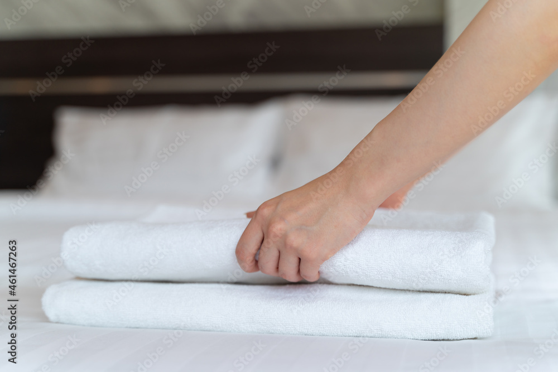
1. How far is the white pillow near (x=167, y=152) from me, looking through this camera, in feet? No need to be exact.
6
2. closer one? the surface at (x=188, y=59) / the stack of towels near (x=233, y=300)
stack of towels near (x=233, y=300)
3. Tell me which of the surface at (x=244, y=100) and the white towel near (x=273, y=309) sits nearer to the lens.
white towel near (x=273, y=309)
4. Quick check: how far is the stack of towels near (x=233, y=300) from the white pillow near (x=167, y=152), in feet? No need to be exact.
4
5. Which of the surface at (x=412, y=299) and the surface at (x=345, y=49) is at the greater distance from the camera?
surface at (x=345, y=49)
